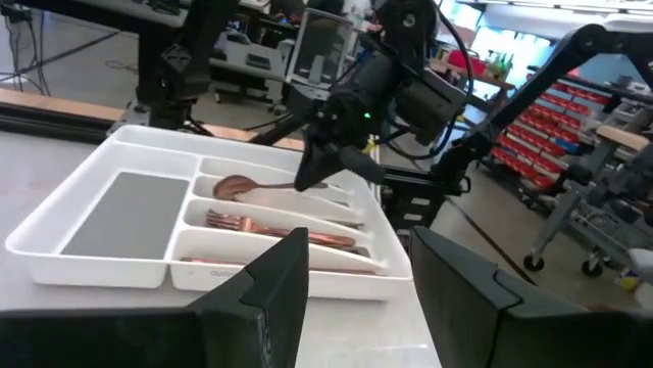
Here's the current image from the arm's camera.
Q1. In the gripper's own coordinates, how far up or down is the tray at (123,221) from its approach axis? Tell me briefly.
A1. Move 11.6 cm down.

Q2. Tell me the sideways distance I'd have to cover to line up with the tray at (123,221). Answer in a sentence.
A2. To be in line with the tray at (123,221), the fingertips should slide 25.6 cm left.

